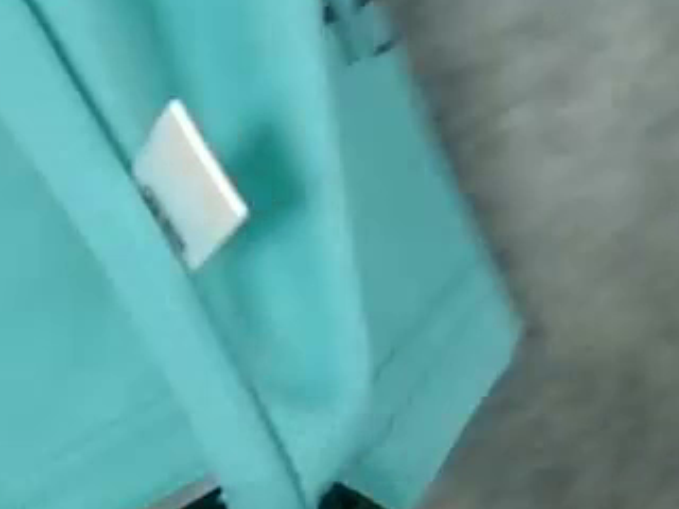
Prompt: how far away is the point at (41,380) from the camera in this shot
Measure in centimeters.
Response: approx. 19.4 cm

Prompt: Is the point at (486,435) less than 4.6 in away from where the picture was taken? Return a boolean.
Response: false

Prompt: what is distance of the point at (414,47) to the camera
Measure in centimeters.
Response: approx. 21.5 cm

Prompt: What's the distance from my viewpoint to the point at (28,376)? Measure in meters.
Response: approx. 0.194 m

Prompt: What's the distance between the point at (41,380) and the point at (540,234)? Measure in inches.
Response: approx. 4.6 in

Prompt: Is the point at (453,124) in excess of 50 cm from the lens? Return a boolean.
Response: false

